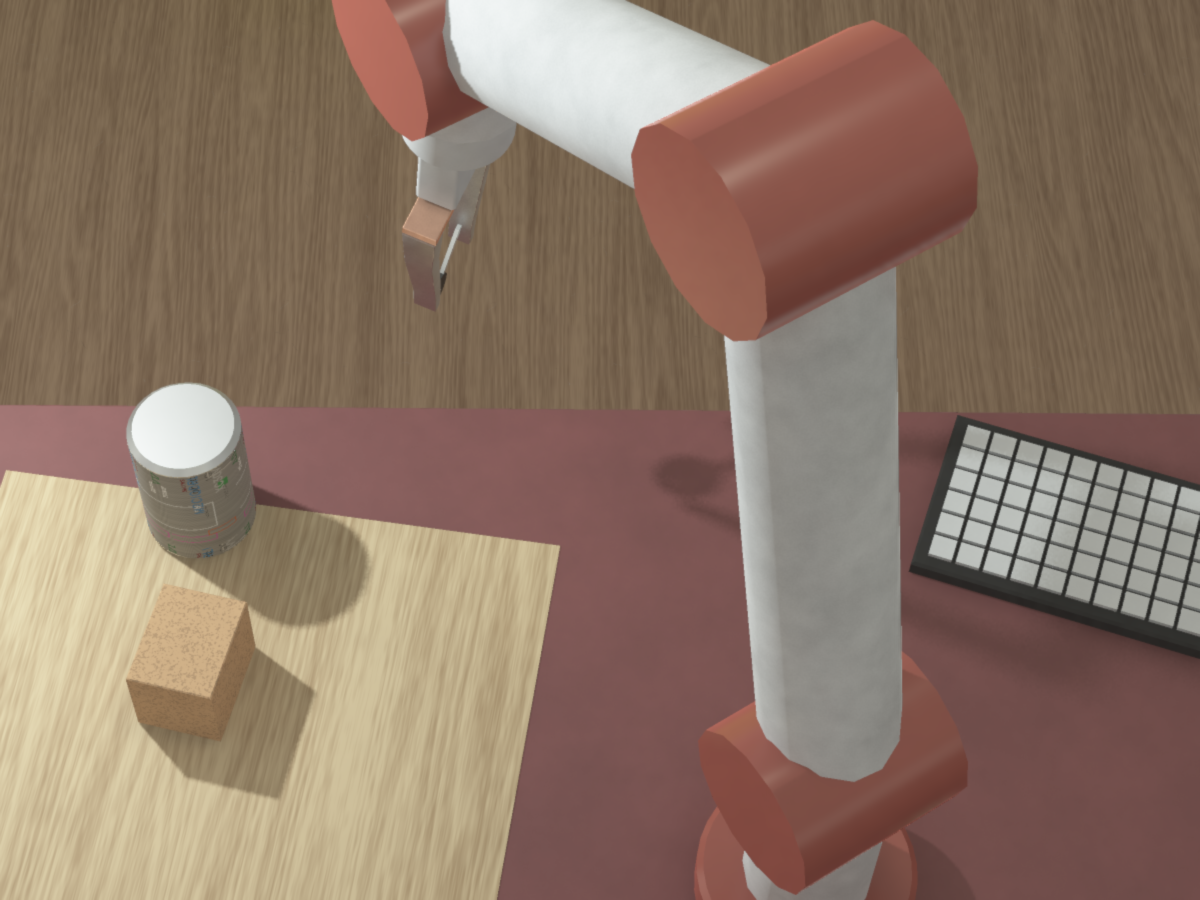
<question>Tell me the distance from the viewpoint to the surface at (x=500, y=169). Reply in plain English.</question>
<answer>Relative to the camera, the surface at (x=500, y=169) sits at a depth of 2.8 m.</answer>
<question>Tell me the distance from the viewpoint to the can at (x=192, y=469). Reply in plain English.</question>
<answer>Relative to the camera, the can at (x=192, y=469) sits at a depth of 1.5 m.</answer>
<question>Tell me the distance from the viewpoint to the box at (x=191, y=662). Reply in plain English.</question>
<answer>Relative to the camera, the box at (x=191, y=662) sits at a depth of 1.5 m.</answer>
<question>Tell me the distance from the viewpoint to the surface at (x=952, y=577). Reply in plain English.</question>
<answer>Relative to the camera, the surface at (x=952, y=577) sits at a depth of 1.6 m.</answer>
